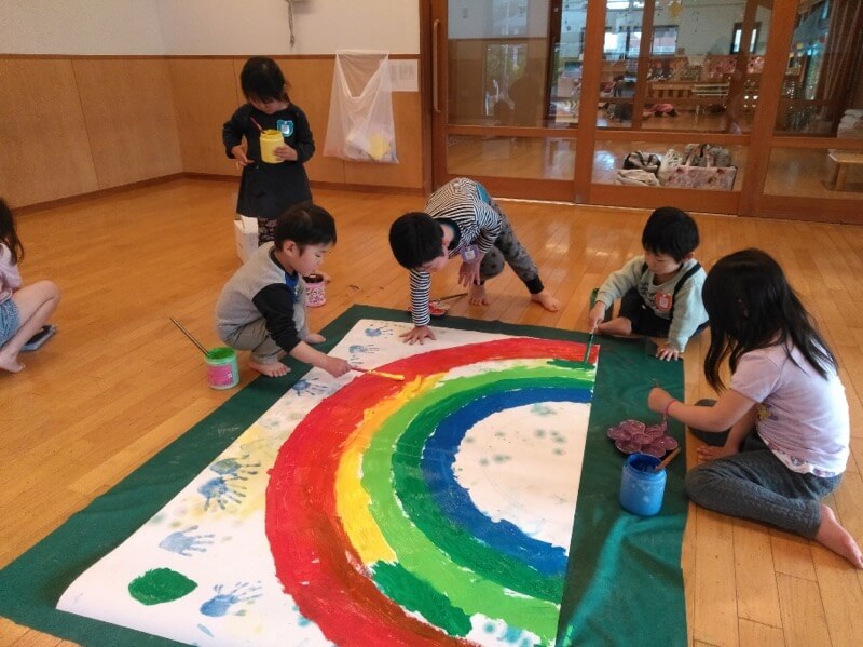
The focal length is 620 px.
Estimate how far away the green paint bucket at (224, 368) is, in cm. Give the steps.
Opposite edges: (222, 346), (222, 390)
Actual size ≈ 14.7 cm
Size in pixels = 390 − 346 = 44 px
Depth = focal length × actual size / size in pixels = 620 × 14.7 / 44 = 207.1 cm
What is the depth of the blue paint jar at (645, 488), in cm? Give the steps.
Opposite edges: (642, 453), (642, 517)
Actual size ≈ 15.2 cm
Size in pixels = 517 − 453 = 64 px
Depth = focal length × actual size / size in pixels = 620 × 15.2 / 64 = 147.2 cm
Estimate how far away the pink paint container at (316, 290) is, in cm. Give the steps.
Opposite edges: (315, 274), (315, 307)
Actual size ≈ 14.9 cm
Size in pixels = 307 − 274 = 33 px
Depth = focal length × actual size / size in pixels = 620 × 14.9 / 33 = 279.9 cm
